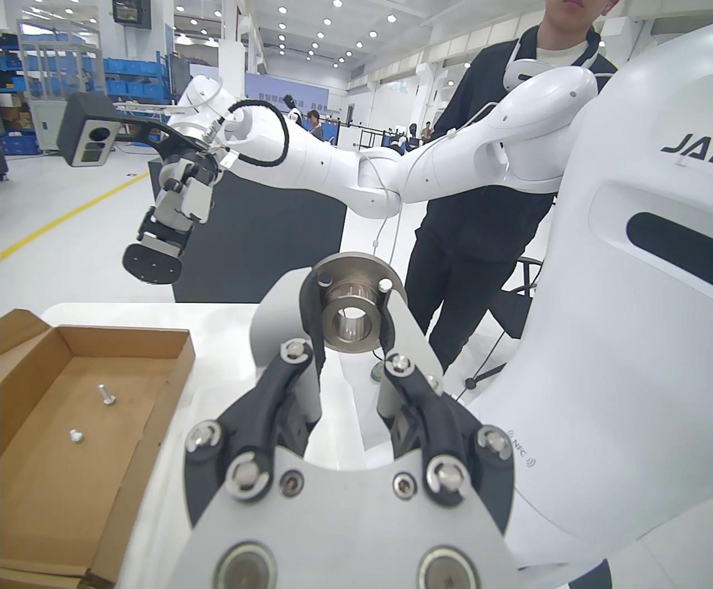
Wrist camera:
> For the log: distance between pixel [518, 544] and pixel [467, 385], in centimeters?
Approximately 131.2 cm.
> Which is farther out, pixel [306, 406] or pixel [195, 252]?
Pixel [195, 252].
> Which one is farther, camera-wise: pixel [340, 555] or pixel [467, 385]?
Pixel [467, 385].
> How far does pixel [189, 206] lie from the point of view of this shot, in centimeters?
Approximately 23.2 cm.
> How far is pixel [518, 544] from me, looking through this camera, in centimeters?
Approximately 25.4 cm.
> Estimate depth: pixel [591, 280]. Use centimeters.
Approximately 20.4 cm.
